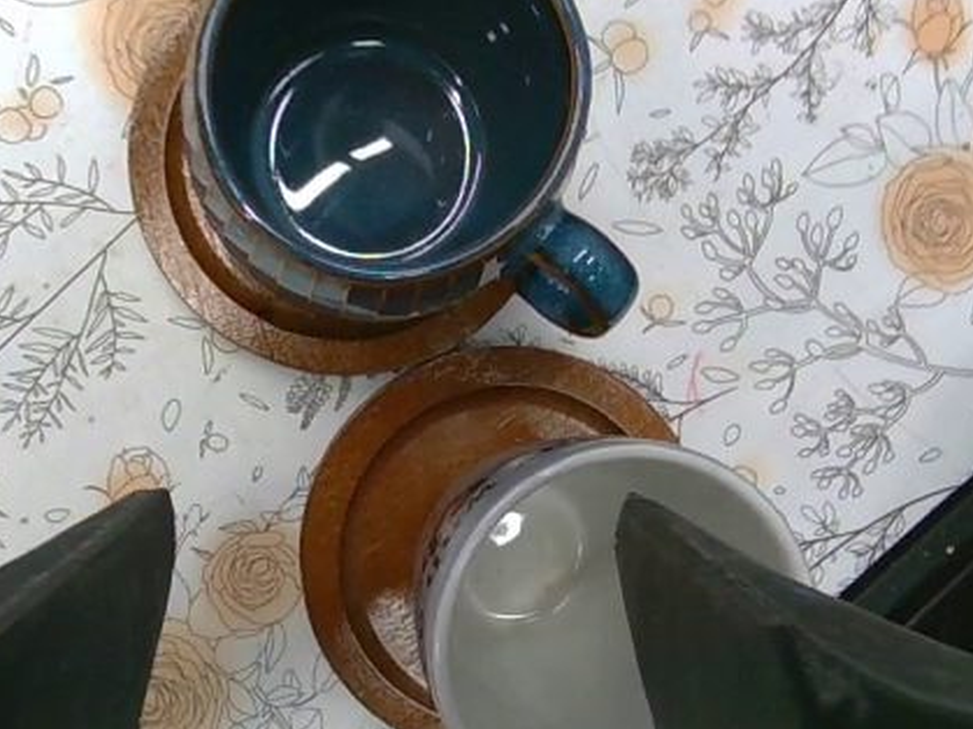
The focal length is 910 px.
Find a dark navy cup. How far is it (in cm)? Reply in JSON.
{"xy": [388, 77], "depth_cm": 22.6}
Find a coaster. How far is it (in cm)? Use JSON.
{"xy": [477, 402], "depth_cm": 23.8}
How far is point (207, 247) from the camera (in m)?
0.23
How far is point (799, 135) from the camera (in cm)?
25.6
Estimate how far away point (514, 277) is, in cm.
21.3
